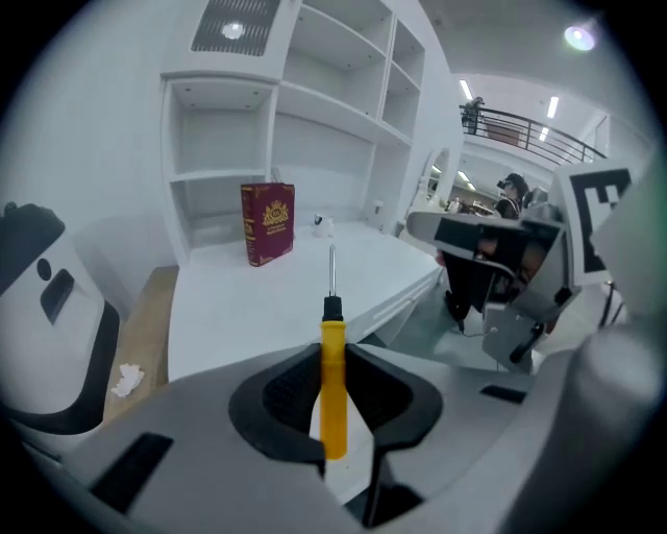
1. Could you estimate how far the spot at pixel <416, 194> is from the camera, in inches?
Estimated at 53.5 inches.
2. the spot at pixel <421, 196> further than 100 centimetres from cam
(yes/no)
yes
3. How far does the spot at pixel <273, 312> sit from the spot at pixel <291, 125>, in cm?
I get 75.0 centimetres.
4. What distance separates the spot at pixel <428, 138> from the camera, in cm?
It's roughly 105.2 centimetres from the lens.
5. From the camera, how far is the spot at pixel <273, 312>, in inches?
Approximately 12.5 inches.
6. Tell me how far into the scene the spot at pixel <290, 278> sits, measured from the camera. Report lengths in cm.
Roughly 42.4 centimetres.
